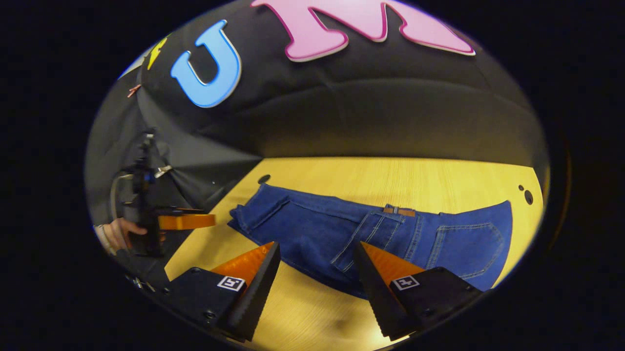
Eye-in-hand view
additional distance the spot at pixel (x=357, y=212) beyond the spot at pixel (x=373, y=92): 81 mm
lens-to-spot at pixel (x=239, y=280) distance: 70 mm
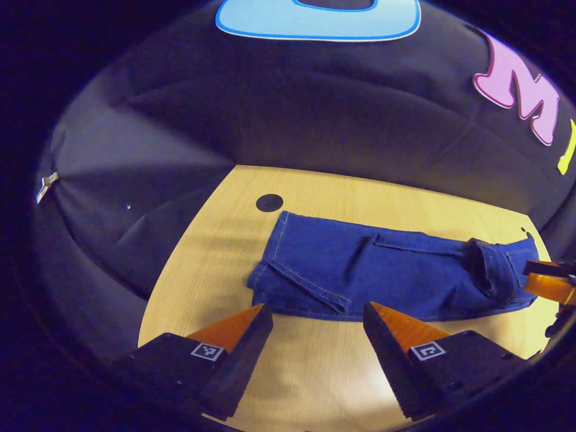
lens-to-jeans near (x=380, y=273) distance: 241 mm
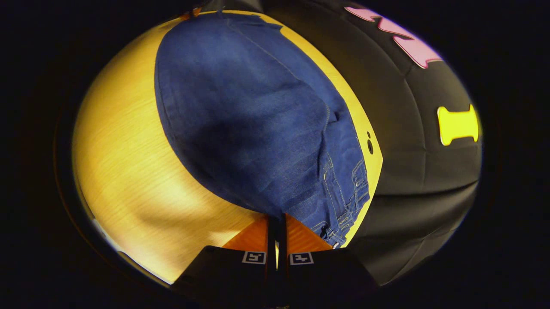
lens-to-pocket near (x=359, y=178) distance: 256 mm
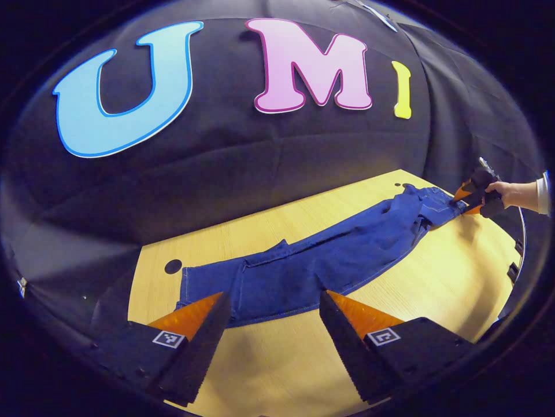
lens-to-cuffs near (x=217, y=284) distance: 337 mm
